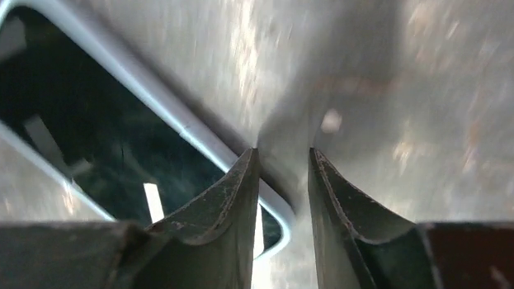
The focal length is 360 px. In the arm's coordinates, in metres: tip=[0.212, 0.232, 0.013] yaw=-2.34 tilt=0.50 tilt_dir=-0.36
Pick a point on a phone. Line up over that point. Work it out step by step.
Phone: at (67, 95)
Going straight down, the gripper lands at: (286, 151)
Gap right in the image: about -0.095 m
Gap up in the image: about 0.023 m
Image right, in the arm's axes = (cos(yaw), sin(yaw)) = (cos(-2.34), sin(-2.34)) = (-0.696, -0.718)
Image up, in the arm's axes = (-sin(yaw), cos(yaw)) = (0.718, -0.696)
Move = gap right * image right + gap up * image up = -0.095 * (-0.696, -0.718) + 0.023 * (0.718, -0.696) = (0.083, 0.052) m
Goal = tip + move = (0.212, 0.232) + (0.083, 0.052) = (0.295, 0.284) m
Length of the move = sqrt(0.083^2 + 0.052^2) = 0.098 m
Lined up already (within 0.02 m)? 0.098 >= 0.02, so no
